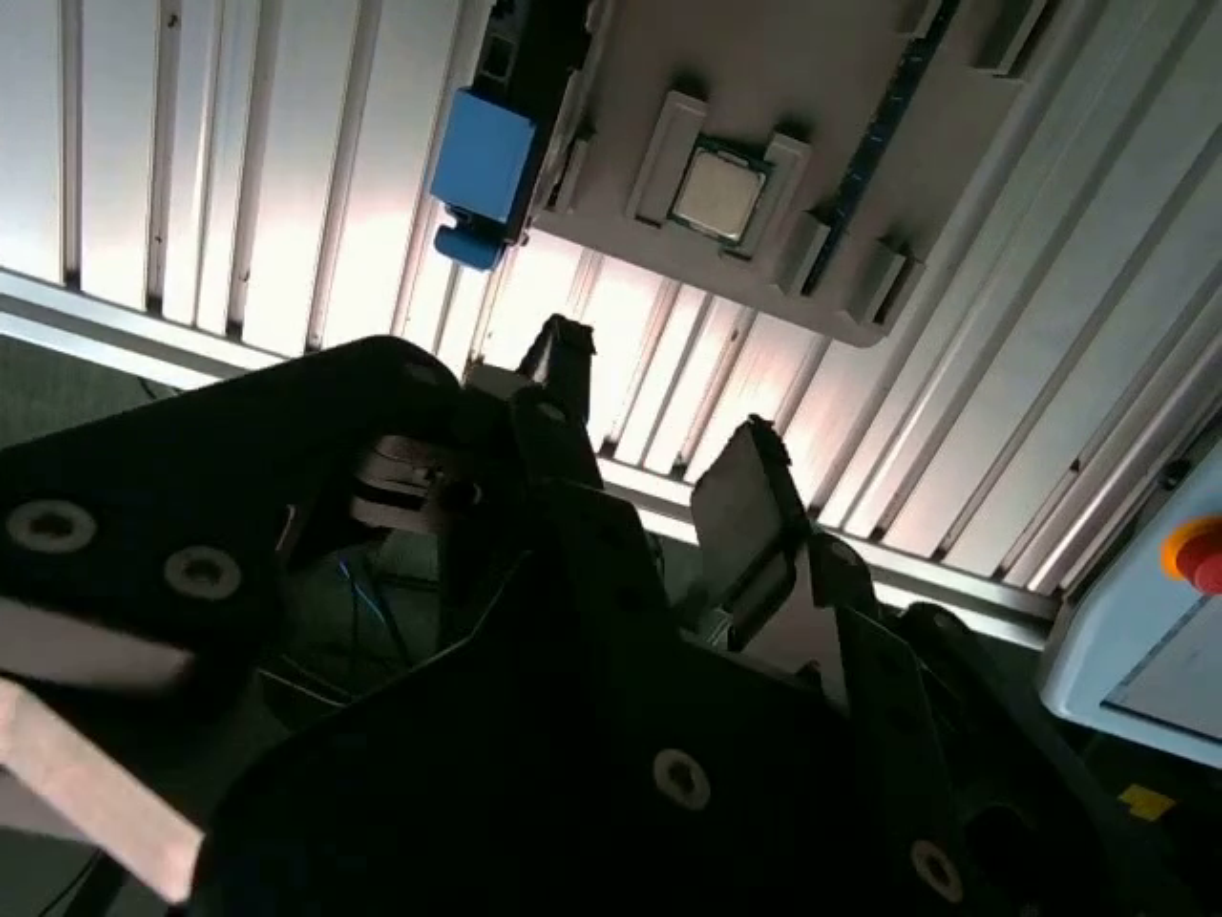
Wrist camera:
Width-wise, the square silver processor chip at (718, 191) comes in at 3.2 centimeters.
